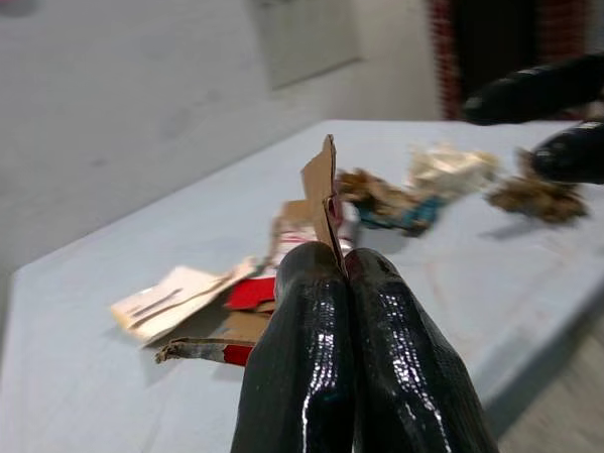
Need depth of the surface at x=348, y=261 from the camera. 4 inches
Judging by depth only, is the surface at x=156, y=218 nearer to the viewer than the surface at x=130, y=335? no
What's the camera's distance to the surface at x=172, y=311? 16 inches
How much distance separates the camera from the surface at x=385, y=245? 16 inches
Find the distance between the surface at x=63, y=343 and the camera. 18 inches
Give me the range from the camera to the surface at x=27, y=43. 33 inches
